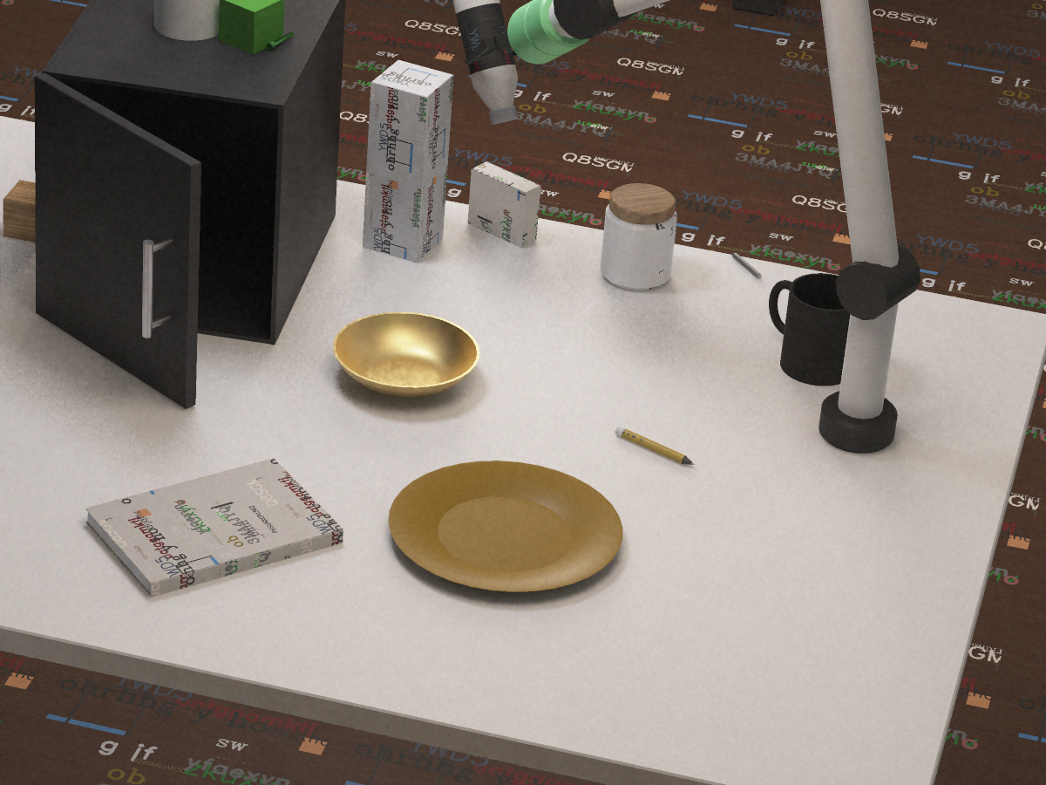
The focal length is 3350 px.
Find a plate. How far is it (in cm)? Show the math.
Pixel: (506, 526)
Opposite edges: (389, 517), (621, 534)
Size in the image = sqrt((621 - 389)**2 + (534 - 517)**2) = 233 px
Real size ~ 23.5 cm
Depth = focal length * real size / size in the image = 3350 * 23.5 / 233 = 337.9 cm
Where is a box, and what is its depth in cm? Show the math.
Pixel: (504, 204)
Opposite edges: (469, 189), (537, 219)
Size in the image = sqrt((537 - 469)**2 + (219 - 189)**2) = 74 px
Real size ~ 9.0 cm
Depth = focal length * real size / size in the image = 3350 * 9.0 / 74 = 407.4 cm
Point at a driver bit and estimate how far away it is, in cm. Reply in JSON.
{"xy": [746, 265], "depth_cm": 389.1}
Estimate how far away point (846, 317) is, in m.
3.641
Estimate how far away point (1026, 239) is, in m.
5.563
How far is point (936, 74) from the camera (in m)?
6.079
